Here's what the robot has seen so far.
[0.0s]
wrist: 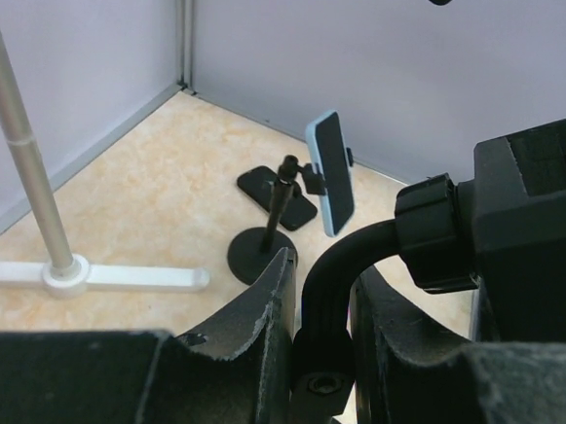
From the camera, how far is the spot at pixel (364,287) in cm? 10.8 cm
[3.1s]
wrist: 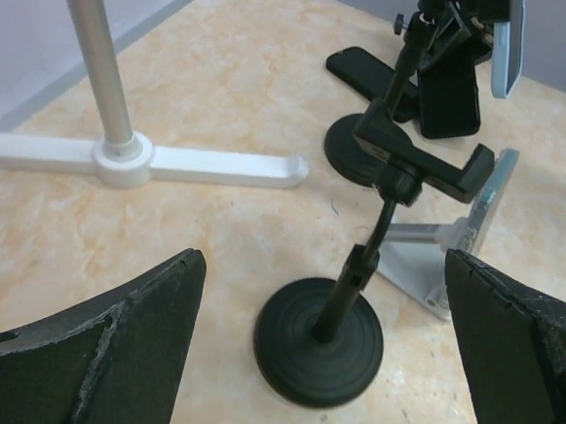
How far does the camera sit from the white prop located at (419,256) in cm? 41.9 cm
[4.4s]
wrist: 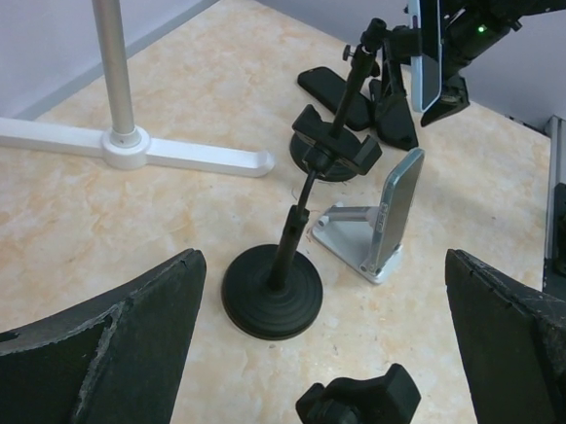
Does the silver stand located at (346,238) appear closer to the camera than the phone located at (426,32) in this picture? No
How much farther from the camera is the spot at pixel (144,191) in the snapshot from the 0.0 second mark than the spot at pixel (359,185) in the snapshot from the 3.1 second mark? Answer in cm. 26.1 cm
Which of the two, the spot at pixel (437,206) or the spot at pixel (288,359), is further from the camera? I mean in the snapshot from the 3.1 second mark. The spot at pixel (437,206)
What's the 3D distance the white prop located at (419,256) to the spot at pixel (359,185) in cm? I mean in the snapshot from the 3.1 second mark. 10.8 cm
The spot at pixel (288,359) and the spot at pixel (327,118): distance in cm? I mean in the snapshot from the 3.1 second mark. 31.3 cm
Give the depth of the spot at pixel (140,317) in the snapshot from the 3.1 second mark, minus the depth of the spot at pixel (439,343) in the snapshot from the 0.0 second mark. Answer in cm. 3.3 cm
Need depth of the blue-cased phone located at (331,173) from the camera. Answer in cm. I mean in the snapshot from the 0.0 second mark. 50.5 cm
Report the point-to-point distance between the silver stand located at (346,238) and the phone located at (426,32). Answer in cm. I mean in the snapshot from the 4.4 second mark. 25.5 cm
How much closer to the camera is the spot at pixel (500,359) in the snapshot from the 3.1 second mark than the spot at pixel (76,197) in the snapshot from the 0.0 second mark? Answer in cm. 60.7 cm
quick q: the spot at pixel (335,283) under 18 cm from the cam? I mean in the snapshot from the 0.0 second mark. Yes
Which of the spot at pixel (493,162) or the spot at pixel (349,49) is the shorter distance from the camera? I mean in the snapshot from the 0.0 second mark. The spot at pixel (493,162)
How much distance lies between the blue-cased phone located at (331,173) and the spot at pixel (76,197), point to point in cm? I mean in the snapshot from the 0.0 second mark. 43.8 cm
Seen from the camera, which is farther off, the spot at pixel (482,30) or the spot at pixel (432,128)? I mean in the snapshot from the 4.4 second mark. The spot at pixel (432,128)
